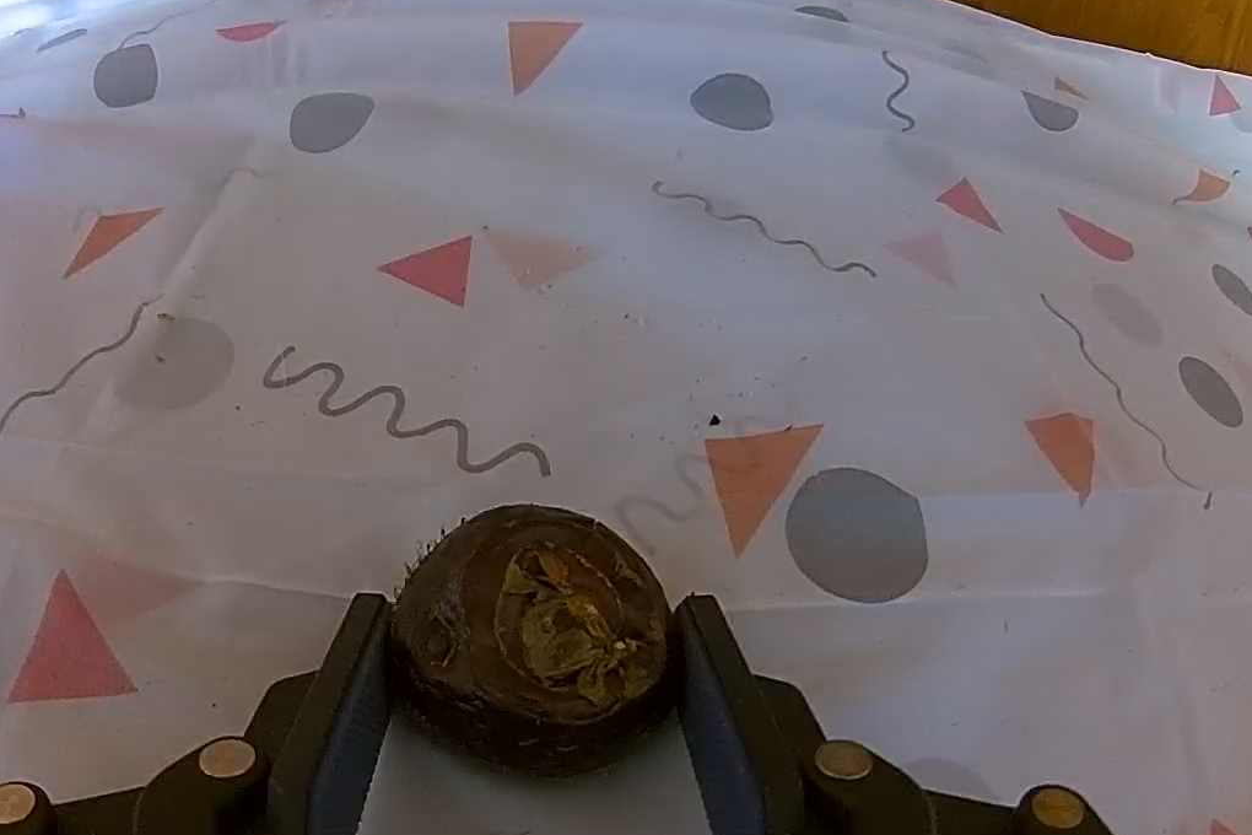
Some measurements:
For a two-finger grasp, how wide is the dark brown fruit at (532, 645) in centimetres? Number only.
4.1
